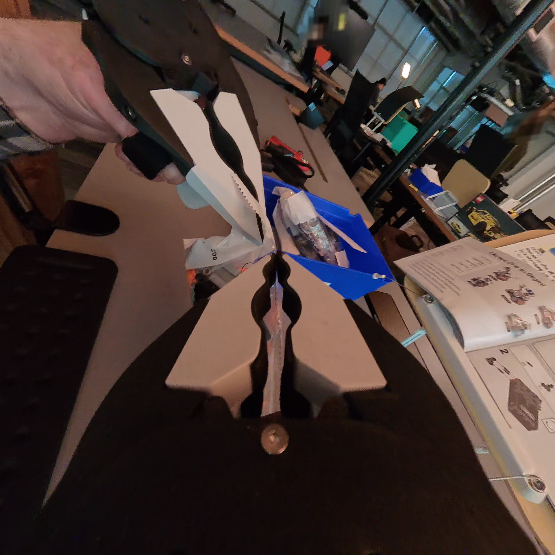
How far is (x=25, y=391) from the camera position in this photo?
202mm

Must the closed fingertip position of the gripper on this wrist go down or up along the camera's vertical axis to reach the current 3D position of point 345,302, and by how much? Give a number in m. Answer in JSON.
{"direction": "down", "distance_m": 0.025}

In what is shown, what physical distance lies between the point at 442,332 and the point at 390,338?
273 mm

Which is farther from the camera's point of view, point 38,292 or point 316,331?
point 38,292

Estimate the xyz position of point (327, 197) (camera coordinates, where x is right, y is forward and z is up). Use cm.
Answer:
(15.8, 74.3, 25.6)

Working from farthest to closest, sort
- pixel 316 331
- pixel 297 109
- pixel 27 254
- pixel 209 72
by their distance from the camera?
pixel 297 109
pixel 27 254
pixel 209 72
pixel 316 331

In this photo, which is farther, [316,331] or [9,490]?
[9,490]

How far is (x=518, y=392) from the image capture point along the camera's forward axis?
0.803 feet

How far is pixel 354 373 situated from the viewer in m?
0.07

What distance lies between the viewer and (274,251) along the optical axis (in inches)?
6.58

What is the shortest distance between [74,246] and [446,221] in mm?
2116

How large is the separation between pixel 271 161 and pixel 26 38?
548 millimetres

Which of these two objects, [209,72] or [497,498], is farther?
[209,72]

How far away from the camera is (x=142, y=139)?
136mm

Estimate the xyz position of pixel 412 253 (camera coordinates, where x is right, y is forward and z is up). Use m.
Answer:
(1.306, 2.246, 0.236)

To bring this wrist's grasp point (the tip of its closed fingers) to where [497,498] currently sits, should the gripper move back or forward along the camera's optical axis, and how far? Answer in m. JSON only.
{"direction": "back", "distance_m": 0.107}

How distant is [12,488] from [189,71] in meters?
0.31

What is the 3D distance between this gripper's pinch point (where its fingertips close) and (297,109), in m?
1.48

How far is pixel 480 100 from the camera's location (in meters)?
1.64

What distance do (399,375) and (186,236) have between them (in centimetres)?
41.3

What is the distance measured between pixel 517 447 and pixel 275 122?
3.649 feet

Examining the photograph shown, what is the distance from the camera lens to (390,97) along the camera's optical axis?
2550mm

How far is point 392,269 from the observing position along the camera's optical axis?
237.9cm

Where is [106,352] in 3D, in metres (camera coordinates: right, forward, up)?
(-0.192, 0.262, -0.085)

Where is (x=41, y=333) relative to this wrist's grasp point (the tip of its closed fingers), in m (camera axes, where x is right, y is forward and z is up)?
(-0.233, 0.078, -0.070)

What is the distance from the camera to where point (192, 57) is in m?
0.14

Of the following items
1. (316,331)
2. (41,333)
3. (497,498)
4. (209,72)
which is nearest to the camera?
(497,498)
